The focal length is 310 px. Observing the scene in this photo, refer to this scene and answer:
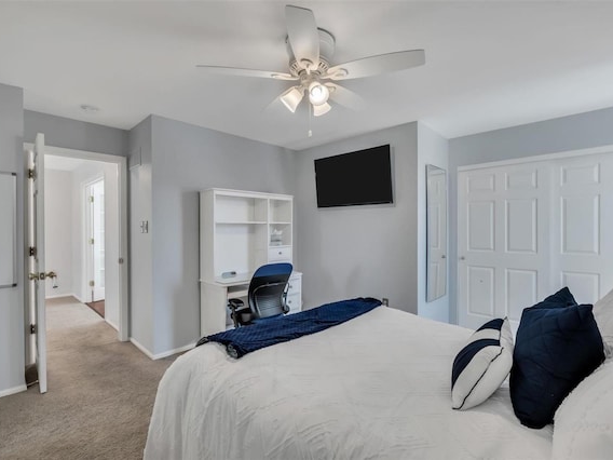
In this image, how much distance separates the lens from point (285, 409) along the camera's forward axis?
1.11 m

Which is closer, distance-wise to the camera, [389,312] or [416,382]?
[416,382]

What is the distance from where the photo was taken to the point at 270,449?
1053 mm

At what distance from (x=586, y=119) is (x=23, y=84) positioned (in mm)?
5051

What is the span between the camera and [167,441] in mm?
1484

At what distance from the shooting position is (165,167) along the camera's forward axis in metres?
3.21

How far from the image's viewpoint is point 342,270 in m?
3.99

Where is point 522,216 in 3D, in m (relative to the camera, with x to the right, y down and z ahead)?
(2.43, -0.15, 3.38)

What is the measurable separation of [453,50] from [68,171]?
6.74 metres

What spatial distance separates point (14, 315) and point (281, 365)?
2458mm

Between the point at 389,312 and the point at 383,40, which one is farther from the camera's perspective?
the point at 389,312

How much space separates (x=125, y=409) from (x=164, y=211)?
1.80 meters

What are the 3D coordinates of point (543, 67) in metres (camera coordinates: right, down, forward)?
(1.70, -1.17, 2.16)

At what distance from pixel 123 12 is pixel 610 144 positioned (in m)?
4.07

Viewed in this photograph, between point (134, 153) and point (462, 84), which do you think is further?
point (134, 153)

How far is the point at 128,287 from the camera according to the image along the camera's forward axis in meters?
3.57

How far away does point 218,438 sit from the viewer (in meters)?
1.23

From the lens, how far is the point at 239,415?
3.87ft

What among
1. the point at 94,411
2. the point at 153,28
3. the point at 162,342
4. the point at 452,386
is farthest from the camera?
the point at 162,342

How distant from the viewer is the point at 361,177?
3.68m

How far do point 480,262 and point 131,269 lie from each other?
415 centimetres

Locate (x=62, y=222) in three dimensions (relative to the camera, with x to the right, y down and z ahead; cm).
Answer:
(-462, -13, 585)

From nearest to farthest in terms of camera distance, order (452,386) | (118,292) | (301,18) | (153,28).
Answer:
1. (452,386)
2. (301,18)
3. (153,28)
4. (118,292)
